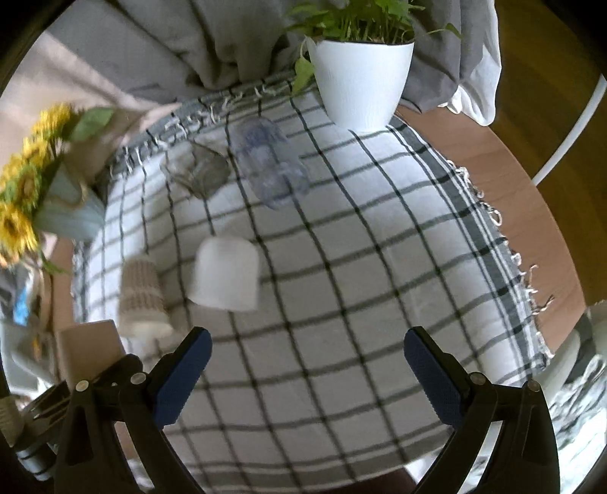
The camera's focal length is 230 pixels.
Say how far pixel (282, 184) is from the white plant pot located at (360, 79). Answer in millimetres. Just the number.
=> 168
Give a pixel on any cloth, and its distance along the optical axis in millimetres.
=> (360, 304), 237 mm
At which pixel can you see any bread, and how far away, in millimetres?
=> not visible
